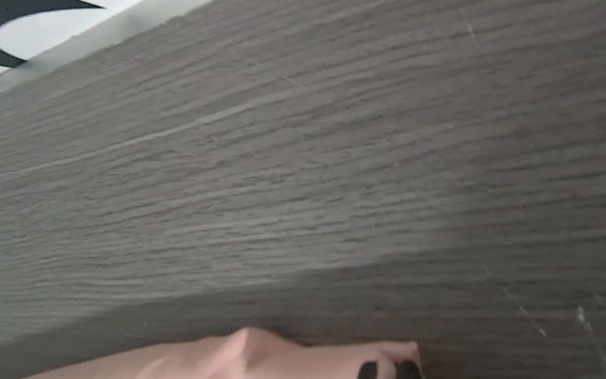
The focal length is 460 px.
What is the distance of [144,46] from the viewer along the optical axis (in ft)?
0.704

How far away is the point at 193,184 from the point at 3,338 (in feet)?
0.575

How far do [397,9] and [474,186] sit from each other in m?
0.053

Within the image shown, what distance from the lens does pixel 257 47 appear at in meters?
0.167

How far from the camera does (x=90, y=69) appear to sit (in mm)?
244

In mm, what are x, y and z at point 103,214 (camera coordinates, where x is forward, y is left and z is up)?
(232, 86, -8)

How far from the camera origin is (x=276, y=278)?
16.0 centimetres

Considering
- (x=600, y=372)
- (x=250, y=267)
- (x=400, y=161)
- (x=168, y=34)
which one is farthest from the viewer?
(x=168, y=34)

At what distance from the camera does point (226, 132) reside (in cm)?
17.6

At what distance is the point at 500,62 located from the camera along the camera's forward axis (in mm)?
107

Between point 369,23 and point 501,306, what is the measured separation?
0.083m

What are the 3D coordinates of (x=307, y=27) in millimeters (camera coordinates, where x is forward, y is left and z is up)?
(151, -2, 51)

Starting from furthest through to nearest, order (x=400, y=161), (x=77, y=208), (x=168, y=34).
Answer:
(x=77, y=208)
(x=168, y=34)
(x=400, y=161)

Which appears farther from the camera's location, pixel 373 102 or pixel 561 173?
pixel 373 102

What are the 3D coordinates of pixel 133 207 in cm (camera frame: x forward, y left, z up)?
(21.6, 6.8, -0.5)

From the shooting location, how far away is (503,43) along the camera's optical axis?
10.6 cm

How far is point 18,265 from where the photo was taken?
0.289m

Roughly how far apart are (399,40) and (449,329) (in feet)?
0.246

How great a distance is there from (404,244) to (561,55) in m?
0.062

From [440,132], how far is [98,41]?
0.188 m

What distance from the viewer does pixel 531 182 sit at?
0.103 metres

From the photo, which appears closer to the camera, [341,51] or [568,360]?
[568,360]

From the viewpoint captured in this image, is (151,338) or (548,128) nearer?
(548,128)
